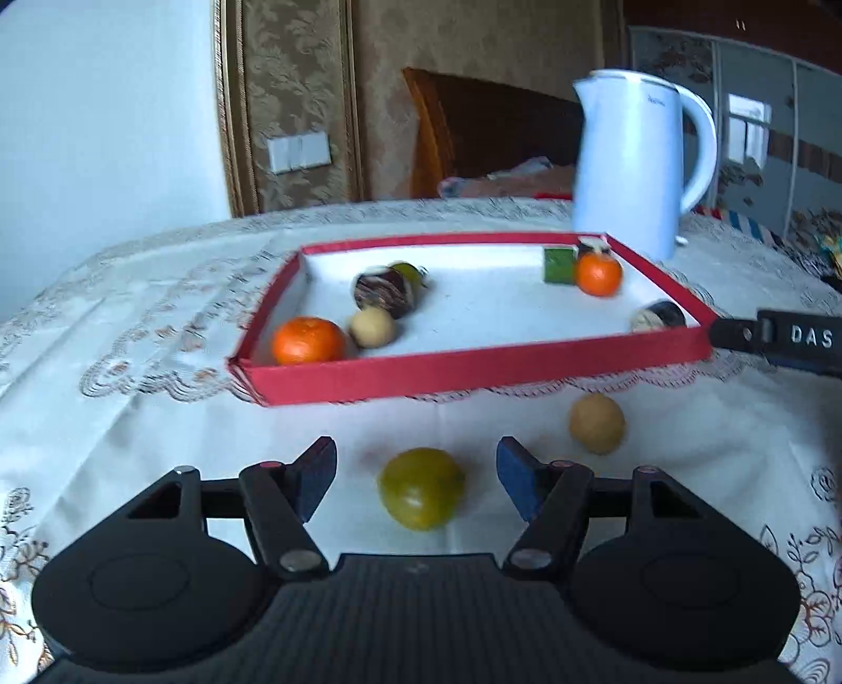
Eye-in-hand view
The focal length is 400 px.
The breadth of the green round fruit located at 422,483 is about 3.2 cm.
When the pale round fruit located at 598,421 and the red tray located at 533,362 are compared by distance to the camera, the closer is the pale round fruit.
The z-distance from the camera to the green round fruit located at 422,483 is 13.6 cm.
